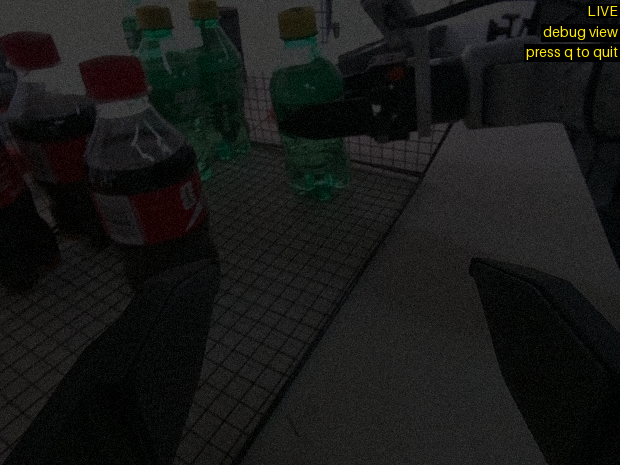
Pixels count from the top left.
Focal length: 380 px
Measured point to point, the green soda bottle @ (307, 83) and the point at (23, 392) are 27 cm apart.
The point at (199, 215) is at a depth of 23 cm.
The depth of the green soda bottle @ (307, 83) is 29 cm.
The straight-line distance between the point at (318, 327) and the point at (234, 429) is 8 cm.
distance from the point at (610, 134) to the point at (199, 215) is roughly 27 cm
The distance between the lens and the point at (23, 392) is 22 cm.
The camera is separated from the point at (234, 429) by 19 cm.
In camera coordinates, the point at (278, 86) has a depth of 30 cm.
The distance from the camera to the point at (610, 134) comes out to 25 cm.
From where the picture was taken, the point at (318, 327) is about 25 cm away.
